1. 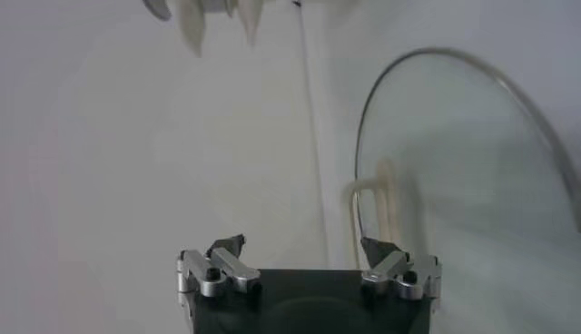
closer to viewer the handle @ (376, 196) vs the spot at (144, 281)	the handle @ (376, 196)
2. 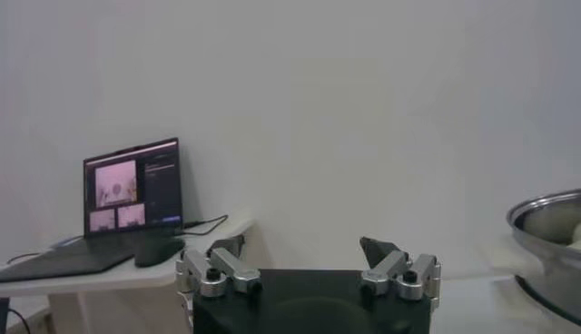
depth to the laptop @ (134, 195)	86.9 cm
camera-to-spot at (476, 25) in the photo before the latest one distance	19.1 cm
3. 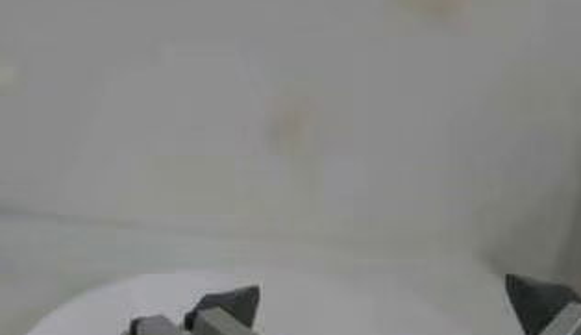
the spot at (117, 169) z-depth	75.8 cm
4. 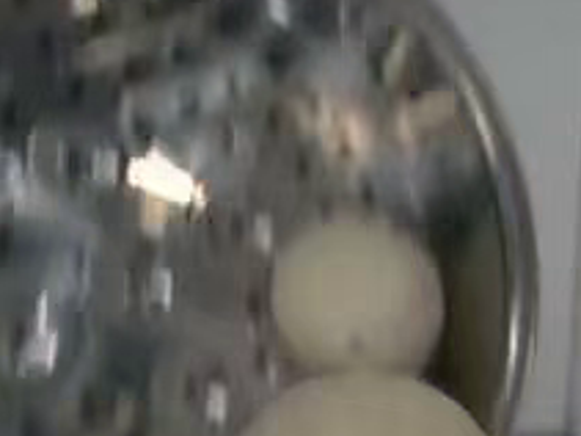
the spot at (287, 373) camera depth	39.0 cm
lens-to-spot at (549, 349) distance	62.9 cm
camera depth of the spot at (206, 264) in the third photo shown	66.3 cm
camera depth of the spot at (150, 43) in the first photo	59.3 cm
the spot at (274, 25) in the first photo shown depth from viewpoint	61.2 cm
